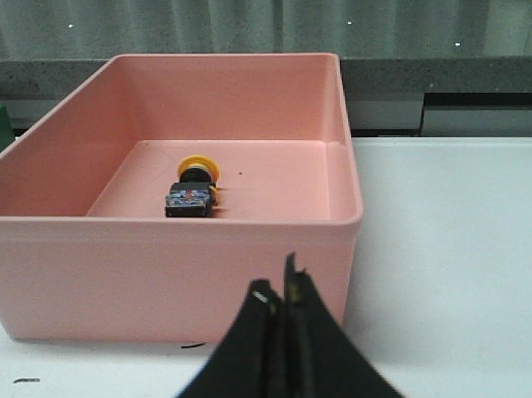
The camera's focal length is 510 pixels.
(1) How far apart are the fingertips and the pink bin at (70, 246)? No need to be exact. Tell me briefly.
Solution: The gap is 20 cm.
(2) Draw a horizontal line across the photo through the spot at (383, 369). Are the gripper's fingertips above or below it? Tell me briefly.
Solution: The gripper's fingertips appear above the spot at (383, 369) in the photo.
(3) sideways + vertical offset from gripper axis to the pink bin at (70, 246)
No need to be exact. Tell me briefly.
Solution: It's 12 cm left and 7 cm down.
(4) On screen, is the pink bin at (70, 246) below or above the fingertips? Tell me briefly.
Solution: The pink bin at (70, 246) appears above the fingertips in the photo.
